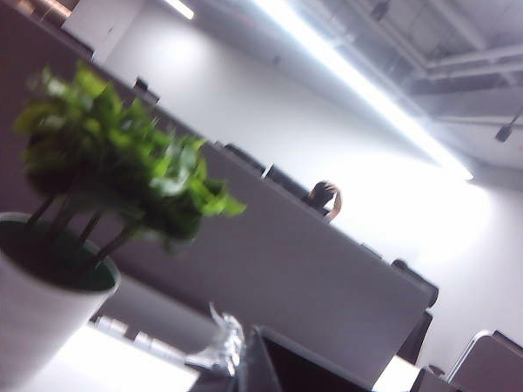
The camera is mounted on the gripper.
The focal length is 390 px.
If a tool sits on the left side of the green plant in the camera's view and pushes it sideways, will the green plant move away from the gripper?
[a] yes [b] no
[b] no
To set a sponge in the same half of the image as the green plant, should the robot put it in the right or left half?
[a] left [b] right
[a] left
